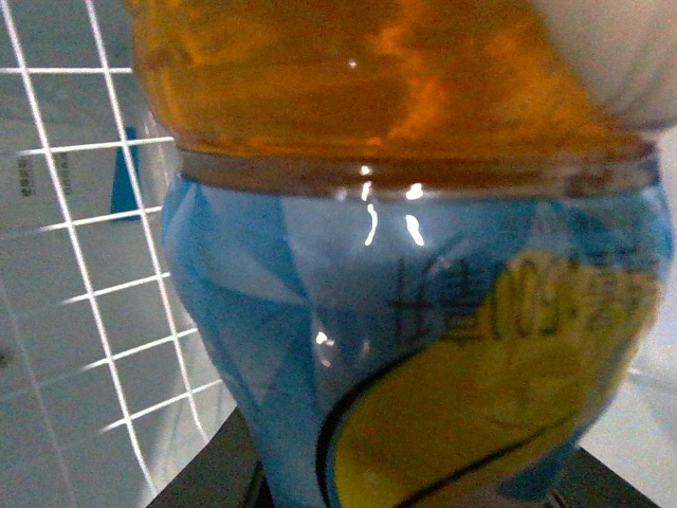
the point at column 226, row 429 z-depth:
77 millimetres.
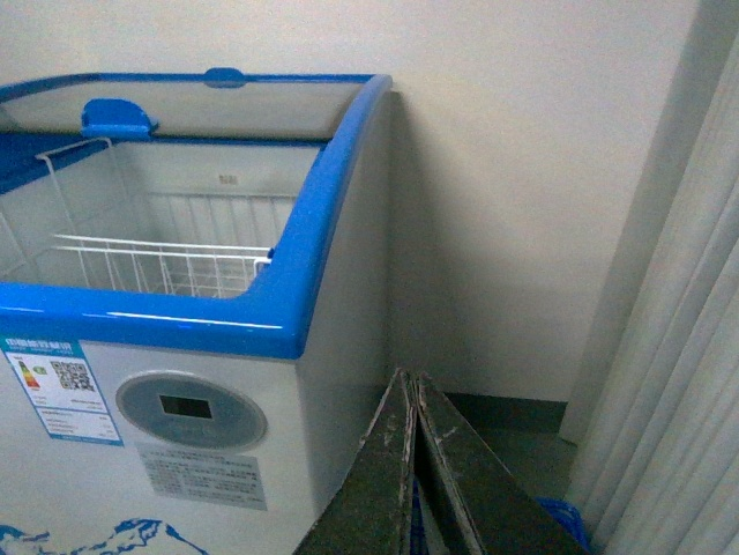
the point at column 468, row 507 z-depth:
63 millimetres.
